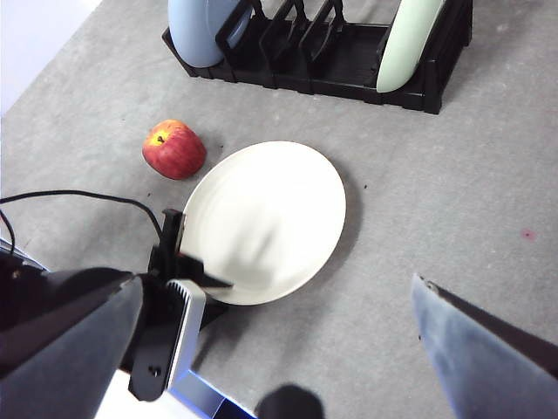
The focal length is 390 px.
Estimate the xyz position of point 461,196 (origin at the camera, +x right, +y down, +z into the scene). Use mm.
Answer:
(173, -11, 390)

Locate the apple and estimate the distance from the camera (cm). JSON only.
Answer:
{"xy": [175, 148], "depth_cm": 48.8}

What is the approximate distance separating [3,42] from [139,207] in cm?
51.4

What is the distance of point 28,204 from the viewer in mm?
628

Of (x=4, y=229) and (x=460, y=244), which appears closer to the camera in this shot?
(x=460, y=244)

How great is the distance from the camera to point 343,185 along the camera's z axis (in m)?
0.444

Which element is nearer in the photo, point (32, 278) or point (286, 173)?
point (32, 278)

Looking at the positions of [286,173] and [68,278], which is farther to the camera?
[286,173]

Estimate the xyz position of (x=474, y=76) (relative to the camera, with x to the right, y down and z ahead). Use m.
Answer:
(0.214, -0.150, 0.448)

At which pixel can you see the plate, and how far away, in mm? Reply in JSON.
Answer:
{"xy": [271, 210], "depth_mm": 462}

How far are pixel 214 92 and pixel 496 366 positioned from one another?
56.9cm

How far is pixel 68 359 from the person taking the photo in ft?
0.294

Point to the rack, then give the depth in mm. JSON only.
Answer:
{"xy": [349, 73], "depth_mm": 508}

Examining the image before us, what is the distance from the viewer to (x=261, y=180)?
1.601 ft

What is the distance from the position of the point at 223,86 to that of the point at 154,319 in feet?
1.312

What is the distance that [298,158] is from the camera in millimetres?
470

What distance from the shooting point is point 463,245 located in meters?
0.368

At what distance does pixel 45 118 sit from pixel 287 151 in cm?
52.4

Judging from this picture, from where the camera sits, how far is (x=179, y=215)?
0.340 m

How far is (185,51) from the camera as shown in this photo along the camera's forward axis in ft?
1.689
